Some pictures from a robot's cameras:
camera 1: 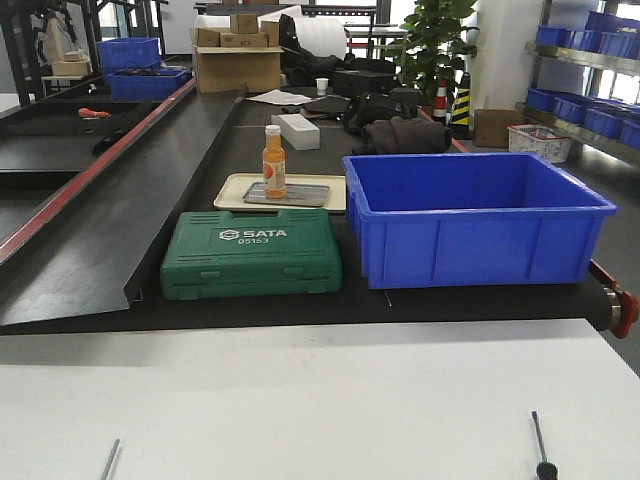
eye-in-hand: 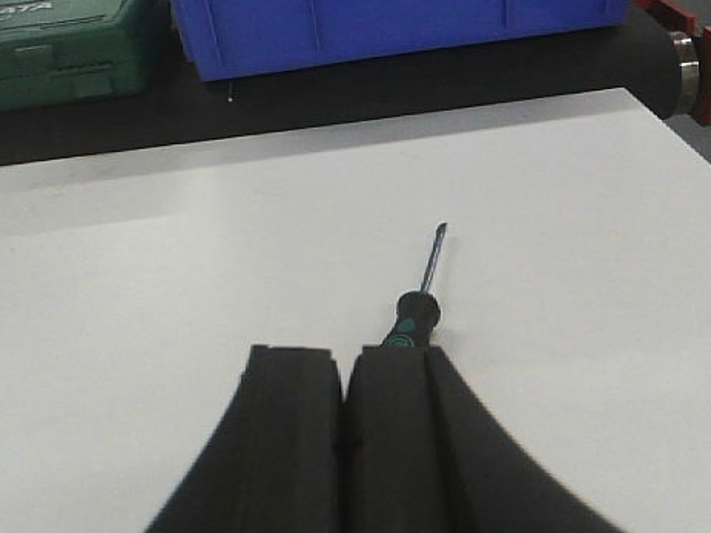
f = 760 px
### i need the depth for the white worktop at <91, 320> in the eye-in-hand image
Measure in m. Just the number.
0.51

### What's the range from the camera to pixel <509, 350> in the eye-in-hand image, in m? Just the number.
0.43

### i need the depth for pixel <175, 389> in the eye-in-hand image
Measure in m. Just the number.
0.44

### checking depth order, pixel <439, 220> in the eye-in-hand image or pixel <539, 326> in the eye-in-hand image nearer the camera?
pixel <539, 326> in the eye-in-hand image

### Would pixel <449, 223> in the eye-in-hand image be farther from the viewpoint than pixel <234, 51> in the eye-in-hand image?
no

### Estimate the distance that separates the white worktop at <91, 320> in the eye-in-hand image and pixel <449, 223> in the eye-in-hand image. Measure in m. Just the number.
0.26

